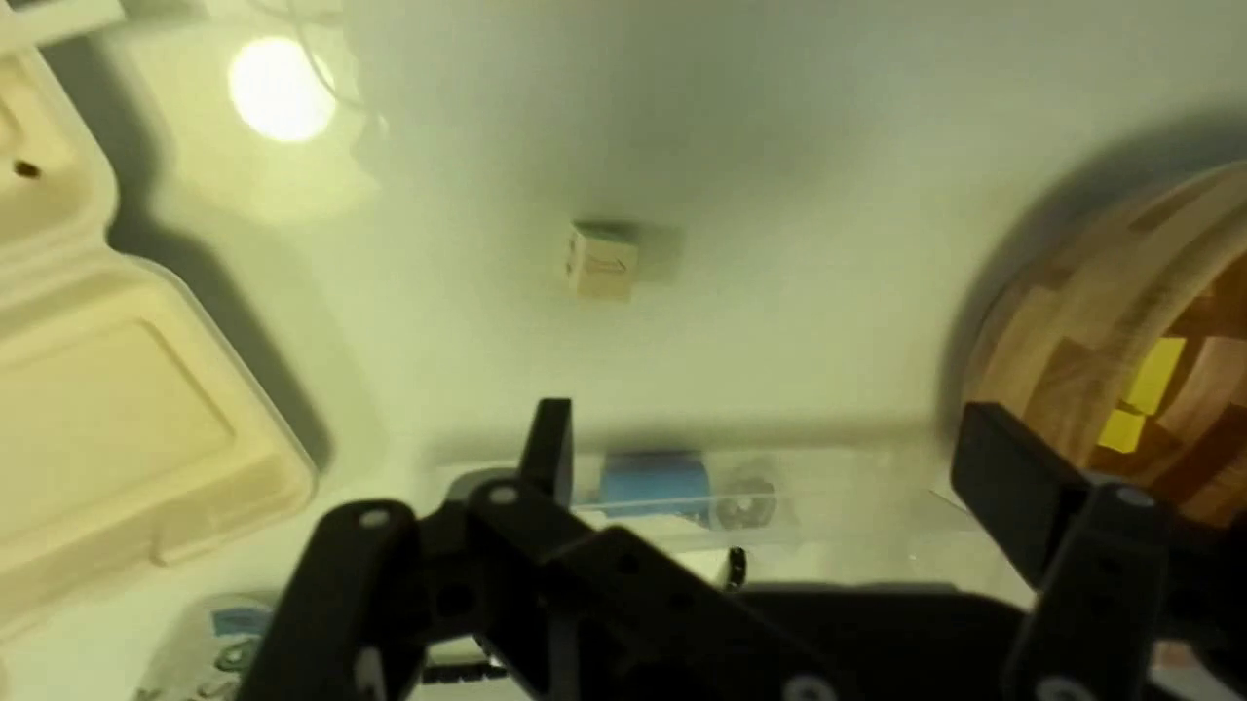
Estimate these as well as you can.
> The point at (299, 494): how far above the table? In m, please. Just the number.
0.032
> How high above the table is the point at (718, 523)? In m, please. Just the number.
0.029
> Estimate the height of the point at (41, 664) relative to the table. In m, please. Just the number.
0.000
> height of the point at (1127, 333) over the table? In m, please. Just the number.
0.133
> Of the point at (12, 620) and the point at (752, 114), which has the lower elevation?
point at (752, 114)
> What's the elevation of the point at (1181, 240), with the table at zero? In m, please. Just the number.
0.117
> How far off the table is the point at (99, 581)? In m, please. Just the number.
0.030
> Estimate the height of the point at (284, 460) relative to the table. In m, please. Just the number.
0.026
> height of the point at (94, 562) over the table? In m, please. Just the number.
0.019
